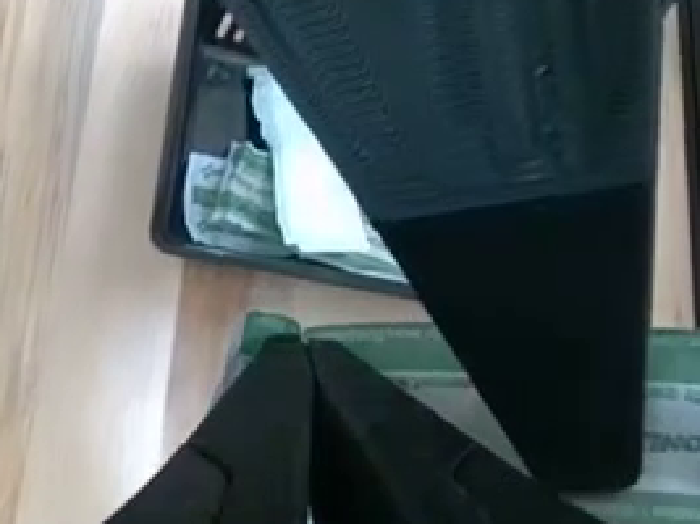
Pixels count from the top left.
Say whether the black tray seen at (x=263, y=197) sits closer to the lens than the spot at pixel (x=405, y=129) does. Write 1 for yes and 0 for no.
0
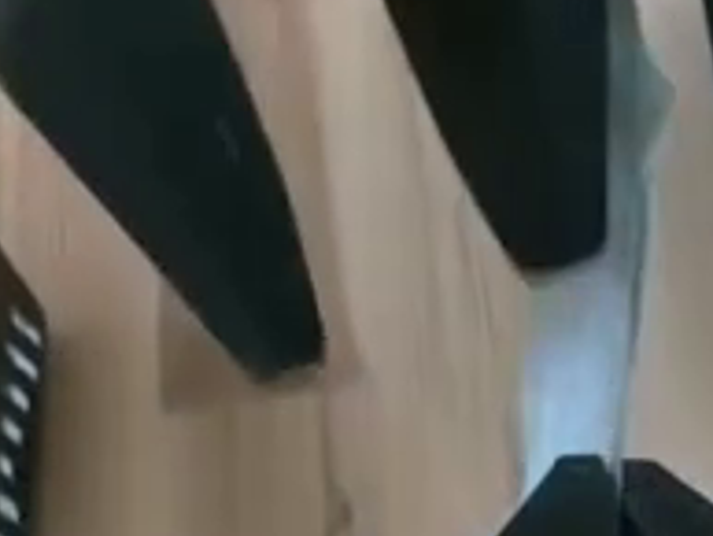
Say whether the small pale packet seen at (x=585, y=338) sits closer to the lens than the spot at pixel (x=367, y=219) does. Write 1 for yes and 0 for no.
1
